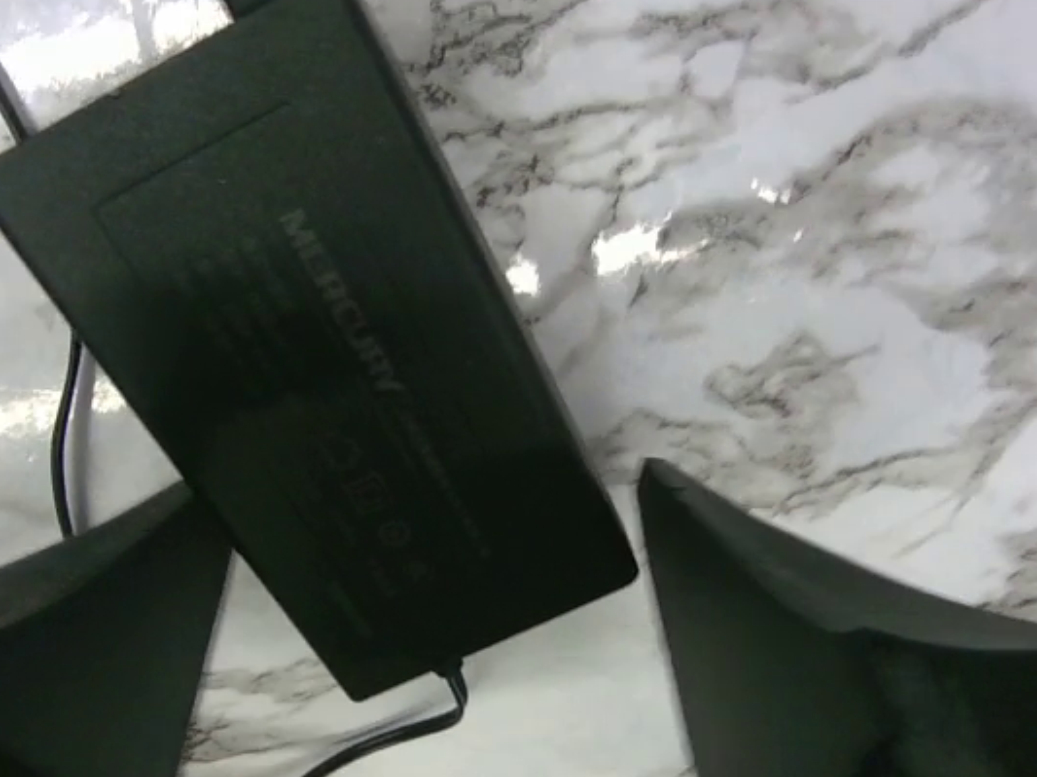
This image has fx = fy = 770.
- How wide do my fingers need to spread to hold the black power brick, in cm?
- roughly 5.7 cm
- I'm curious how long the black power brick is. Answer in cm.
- roughly 10.2 cm
